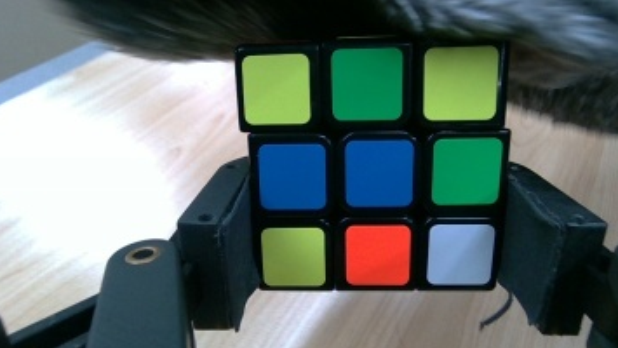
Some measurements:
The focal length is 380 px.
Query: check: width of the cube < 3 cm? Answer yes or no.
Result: No.
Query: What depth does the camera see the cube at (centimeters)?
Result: 8.6
